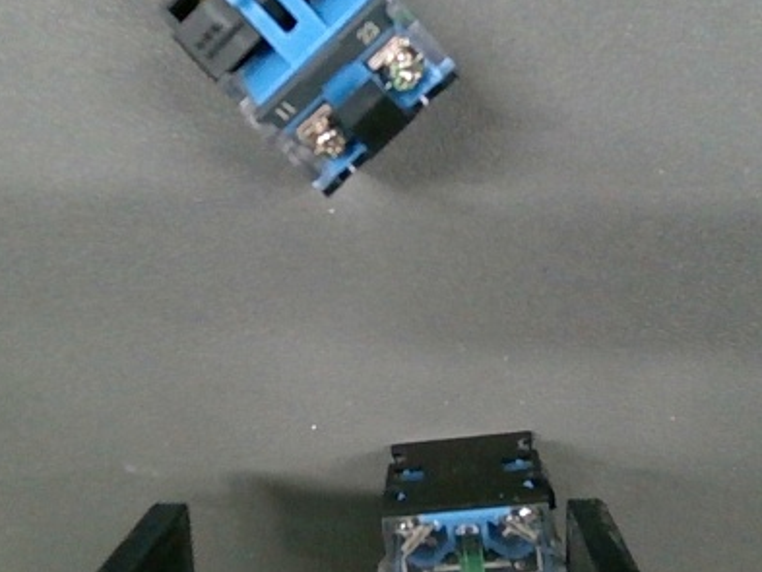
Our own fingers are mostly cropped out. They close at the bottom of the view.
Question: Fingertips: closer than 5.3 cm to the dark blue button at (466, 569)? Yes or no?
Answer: Yes

